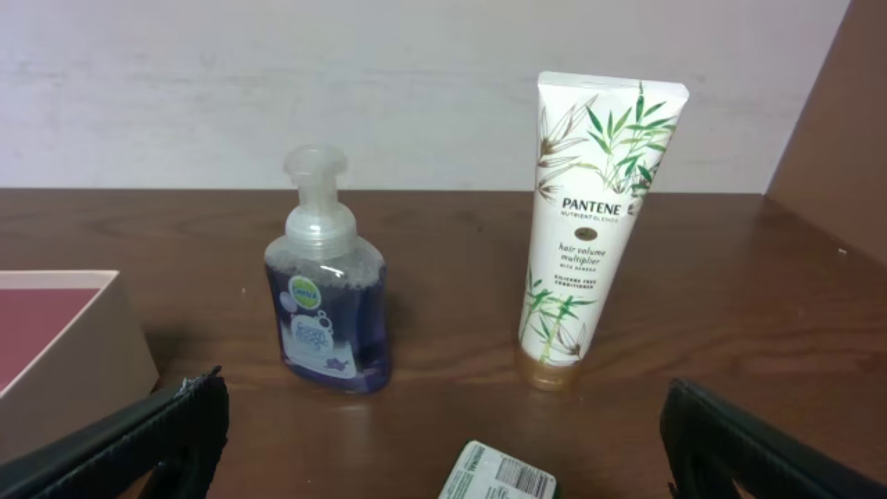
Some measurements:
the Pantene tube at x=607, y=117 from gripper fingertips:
18.7 centimetres
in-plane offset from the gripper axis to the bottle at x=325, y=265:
6.7 centimetres to the left and 4.7 centimetres down
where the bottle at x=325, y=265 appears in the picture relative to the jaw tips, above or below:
above
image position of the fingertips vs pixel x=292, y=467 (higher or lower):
higher
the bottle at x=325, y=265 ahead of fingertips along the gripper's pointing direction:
16.1 centimetres
